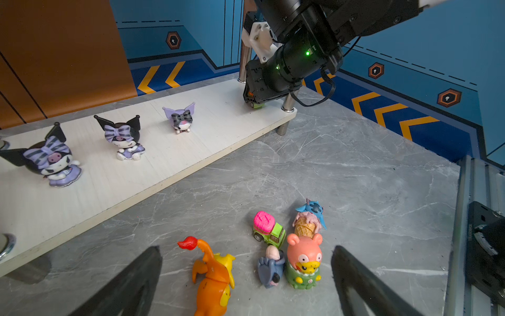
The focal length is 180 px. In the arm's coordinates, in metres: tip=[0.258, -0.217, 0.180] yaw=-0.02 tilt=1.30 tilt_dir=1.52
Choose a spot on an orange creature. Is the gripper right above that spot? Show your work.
Orange creature: pixel (213, 296)
Going straight down, the gripper lands at: (228, 309)
Gap right in the image ≈ -0.017 m
Gap up in the image ≈ 0.009 m
Image right, in the arm's axes = (cos(yaw), sin(yaw)) = (cos(-0.02), sin(-0.02)) = (1.000, -0.020)
Image up, in the arm's axes = (-sin(yaw), cos(yaw)) = (0.020, 1.000)
Move = gap right · image right + gap up · image up = -0.017 · (1.000, -0.020) + 0.009 · (0.020, 1.000) = (-0.017, 0.009) m
New position = tip + move = (0.258, -0.217) + (-0.017, 0.009) = (0.241, -0.208) m
Length of the move = √((-0.017)² + 0.009²) = 0.019 m
Lined up (within 0.02 m)? 0.019 < 0.02, so yes
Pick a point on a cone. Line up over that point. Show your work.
Cone: pixel (304, 228)
Going straight down, the gripper lands at: (228, 309)
Gap right in the image ≈ 0.105 m
Gap up in the image ≈ 0.087 m
Image right, in the arm's axes = (cos(yaw), sin(yaw)) = (cos(-0.02), sin(-0.02)) = (1.000, -0.020)
Image up, in the arm's axes = (-sin(yaw), cos(yaw)) = (0.020, 1.000)
Move = gap right · image right + gap up · image up = 0.105 · (1.000, -0.020) + 0.087 · (0.020, 1.000) = (0.107, 0.085) m
New position = tip + move = (0.258, -0.217) + (0.107, 0.085) = (0.365, -0.132) m
Length of the move = √(0.107² + 0.085²) = 0.137 m
Lined up before moving (within 0.02 m)? 0.137 ≥ 0.02, so no
